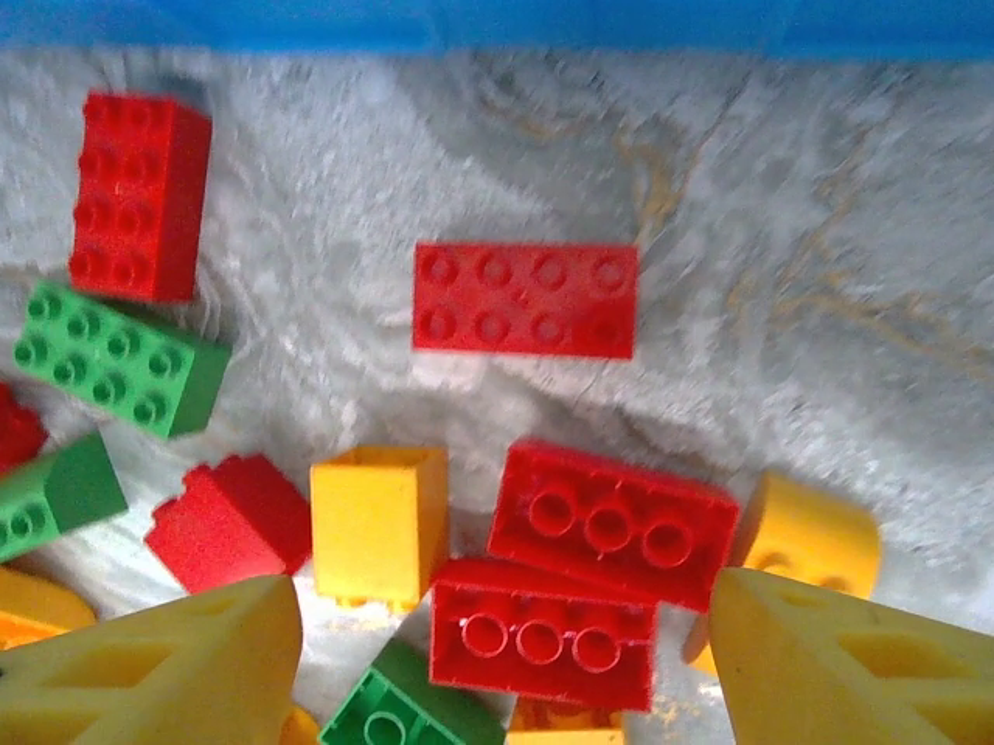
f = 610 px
Operator: How far forward along the approach axis does the green brick at column 123, row 357 sit relative to the gripper's fingertips, in millimeters?
Robot: Approx. 105 mm.
Operator: Check whether the end effector's approach axis comes within 22 mm of the yellow brick at column 376, row 526.
Robot: no
Operator: From the fingertips, how far forward (along the gripper axis) is the yellow brick at column 376, row 526, in millimeters?
Robot: It's 64 mm.
Operator: What move in the plane at right angles to the fingers makes the tool tip face the flat red two-by-four brick at column 527, row 300 head-on, in millimeters?
Robot: Move 7 mm right and 18 mm up to align with the flat red two-by-four brick at column 527, row 300.
Operator: How far is the green brick at column 123, row 357 laterally from where the fingertips are, in millimeters?
Robot: Estimate: 119 mm left.
Operator: Can you tell how far the flat red two-by-four brick at column 527, row 300 is from the camera, in millimeters?
Robot: Roughly 169 mm.
